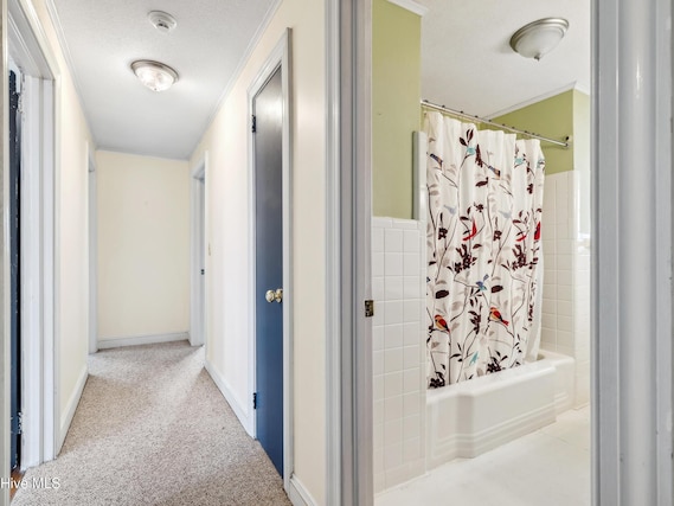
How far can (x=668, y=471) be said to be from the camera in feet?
1.50

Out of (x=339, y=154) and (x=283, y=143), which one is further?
(x=283, y=143)

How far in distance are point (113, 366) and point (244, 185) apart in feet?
8.13

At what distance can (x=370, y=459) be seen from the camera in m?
1.31

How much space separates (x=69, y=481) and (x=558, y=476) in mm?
2479

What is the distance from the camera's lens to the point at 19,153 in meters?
1.79

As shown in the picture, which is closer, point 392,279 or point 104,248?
point 392,279

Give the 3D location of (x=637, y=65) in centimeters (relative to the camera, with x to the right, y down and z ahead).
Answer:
(41, -26, 48)

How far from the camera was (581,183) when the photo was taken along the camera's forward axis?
2.69m

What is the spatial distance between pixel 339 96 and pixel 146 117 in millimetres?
2617

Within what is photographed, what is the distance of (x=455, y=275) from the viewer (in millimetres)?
2094

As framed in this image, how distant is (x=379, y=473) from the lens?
5.42 ft

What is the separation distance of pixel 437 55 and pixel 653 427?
2.34 m

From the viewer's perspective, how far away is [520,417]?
6.97ft

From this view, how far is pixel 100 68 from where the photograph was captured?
89.8 inches

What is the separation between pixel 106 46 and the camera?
80.3 inches

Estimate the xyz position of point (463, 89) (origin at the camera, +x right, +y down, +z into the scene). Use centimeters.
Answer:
(99, -128, 270)

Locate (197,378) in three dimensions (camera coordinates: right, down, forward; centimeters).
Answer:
(-127, 114, 311)

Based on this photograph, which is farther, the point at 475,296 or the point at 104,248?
the point at 104,248

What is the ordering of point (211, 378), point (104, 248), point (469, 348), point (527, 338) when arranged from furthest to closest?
point (104, 248) → point (211, 378) → point (527, 338) → point (469, 348)

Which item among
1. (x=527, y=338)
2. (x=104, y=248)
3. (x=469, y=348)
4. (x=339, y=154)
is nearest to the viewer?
(x=339, y=154)

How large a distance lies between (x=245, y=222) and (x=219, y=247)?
31.9 inches

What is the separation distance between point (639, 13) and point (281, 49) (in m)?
1.53
